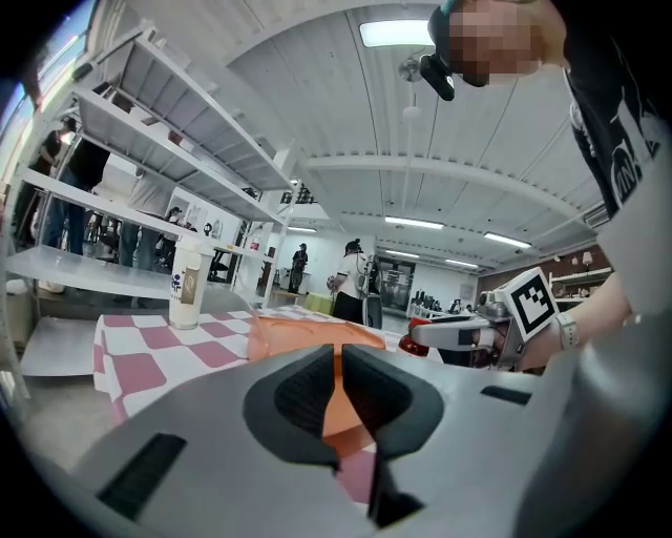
Which lies at the greater depth: the spot at x=383, y=243 or the spot at x=291, y=324? The spot at x=383, y=243
Which lies at the greater depth: the spot at x=195, y=218 or the spot at x=238, y=147? The spot at x=195, y=218
Which lies at the greater depth: the spot at x=456, y=270 or the spot at x=345, y=144? The spot at x=456, y=270
From where this photo was taken, how far away is the spot at x=448, y=282? 447 centimeters
What distance separates the spot at x=456, y=270 from the spot at x=238, y=147? 598 centimeters
Please determine how far apart the spot at x=383, y=243 and the spot at x=345, y=144 are. 340 centimeters
